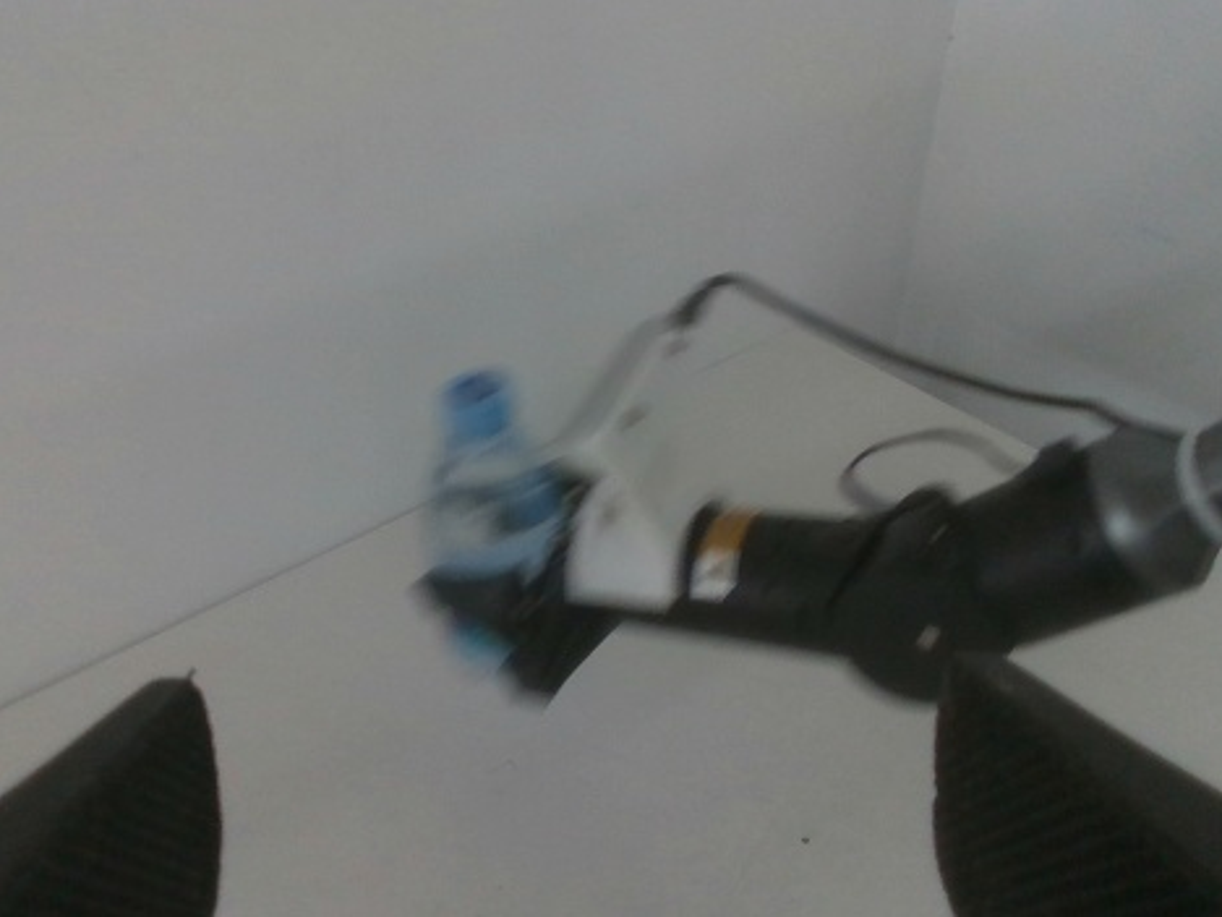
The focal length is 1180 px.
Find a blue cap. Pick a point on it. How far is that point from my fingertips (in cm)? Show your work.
Where the fingertips would meet: at (590, 737), depth ≈ 11.9 cm
Blue cap: at (479, 393), depth ≈ 51.8 cm
Forward = object depth - fingertip depth = 51.8 - 11.9 = 39.9 cm
Right of the fingertips ≈ -3.6 cm
Down from the fingertips ≈ -5.5 cm
Straight-line distance = sqrt(forward^2 + right^2 + down^2) = sqrt(39.9^2 + (-3.6)^2 + (-5.5)^2) = 40.4 cm
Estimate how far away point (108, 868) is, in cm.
9.1
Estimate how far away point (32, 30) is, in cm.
50.1
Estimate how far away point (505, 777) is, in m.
0.614
